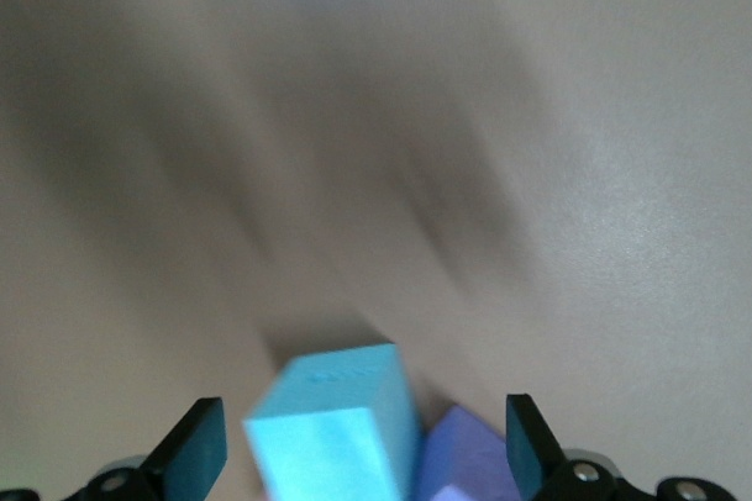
Suppose someone rolled the blue block at [334, 433] directly at the purple block at [464, 483]. Would it head toward the left or right of the photo?
right
Numbering the items starting from the image's right edge, which gets number 1, the blue block at [334, 433] or the purple block at [464, 483]?
the purple block
